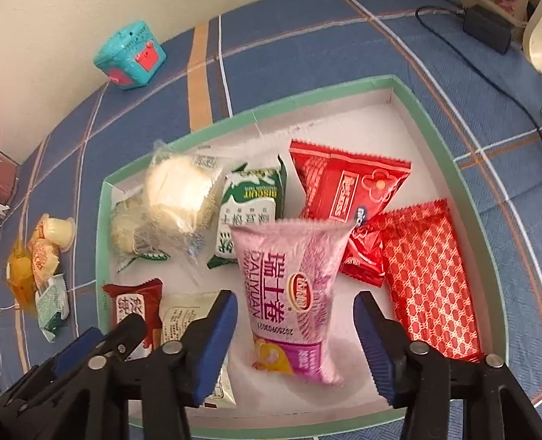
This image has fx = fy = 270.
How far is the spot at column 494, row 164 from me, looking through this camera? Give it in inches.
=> 6.2
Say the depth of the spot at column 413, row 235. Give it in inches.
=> 6.1
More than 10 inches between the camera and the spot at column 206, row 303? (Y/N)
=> N
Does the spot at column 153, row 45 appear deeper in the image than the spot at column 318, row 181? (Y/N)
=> Y
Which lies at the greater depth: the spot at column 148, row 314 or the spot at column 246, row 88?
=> spot at column 246, row 88
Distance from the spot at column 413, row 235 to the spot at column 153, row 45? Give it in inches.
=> 16.3
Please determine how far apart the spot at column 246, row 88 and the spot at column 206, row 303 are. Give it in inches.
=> 8.2
